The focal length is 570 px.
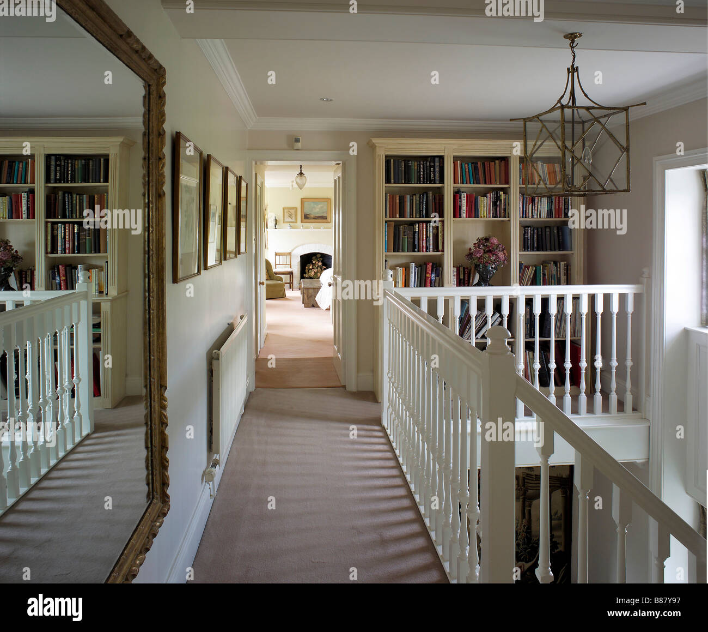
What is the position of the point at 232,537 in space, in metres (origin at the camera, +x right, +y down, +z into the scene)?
(-0.58, 1.05, 2.73)

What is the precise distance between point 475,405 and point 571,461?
234 centimetres

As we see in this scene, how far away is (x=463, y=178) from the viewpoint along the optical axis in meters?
5.10

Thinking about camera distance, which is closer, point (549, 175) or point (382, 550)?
point (382, 550)

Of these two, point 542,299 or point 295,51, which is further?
point 542,299

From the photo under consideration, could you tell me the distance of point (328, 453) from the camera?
3734mm

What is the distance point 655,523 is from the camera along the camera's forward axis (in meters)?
1.79

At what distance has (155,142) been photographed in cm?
191

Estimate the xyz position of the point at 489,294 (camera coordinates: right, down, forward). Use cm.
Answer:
(95, -15, 403)

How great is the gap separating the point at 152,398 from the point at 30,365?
34.4 inches

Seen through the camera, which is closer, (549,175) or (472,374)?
(472,374)

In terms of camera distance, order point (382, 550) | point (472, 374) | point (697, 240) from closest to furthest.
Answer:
point (472, 374), point (382, 550), point (697, 240)

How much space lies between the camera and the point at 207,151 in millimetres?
3109

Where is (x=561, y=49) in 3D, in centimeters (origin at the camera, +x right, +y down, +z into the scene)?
(113, -145, 314)

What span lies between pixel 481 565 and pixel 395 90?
3.27 m

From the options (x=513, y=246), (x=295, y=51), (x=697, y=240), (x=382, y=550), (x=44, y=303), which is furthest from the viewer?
(x=513, y=246)

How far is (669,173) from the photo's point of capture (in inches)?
169

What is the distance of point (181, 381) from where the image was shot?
8.14 feet

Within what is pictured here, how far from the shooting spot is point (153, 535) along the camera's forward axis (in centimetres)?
189

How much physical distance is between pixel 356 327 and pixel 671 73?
3062 mm

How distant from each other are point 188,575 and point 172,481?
0.46 meters

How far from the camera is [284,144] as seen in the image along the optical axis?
16.8ft

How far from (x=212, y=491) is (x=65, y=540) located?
1.92 meters
